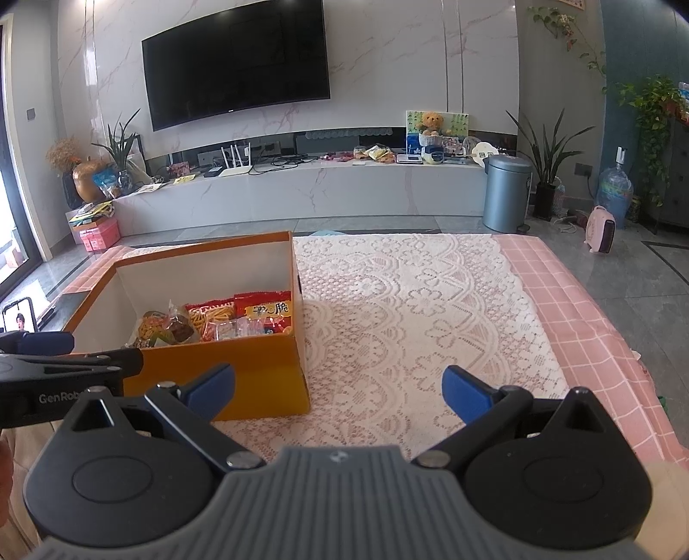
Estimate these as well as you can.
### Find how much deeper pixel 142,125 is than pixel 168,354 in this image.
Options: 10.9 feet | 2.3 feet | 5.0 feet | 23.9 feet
5.0 feet

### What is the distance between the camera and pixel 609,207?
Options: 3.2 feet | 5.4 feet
5.4 feet

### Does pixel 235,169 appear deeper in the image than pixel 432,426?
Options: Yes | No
Yes

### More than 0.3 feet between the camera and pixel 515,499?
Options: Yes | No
No

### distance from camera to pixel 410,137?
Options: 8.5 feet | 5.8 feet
5.8 feet

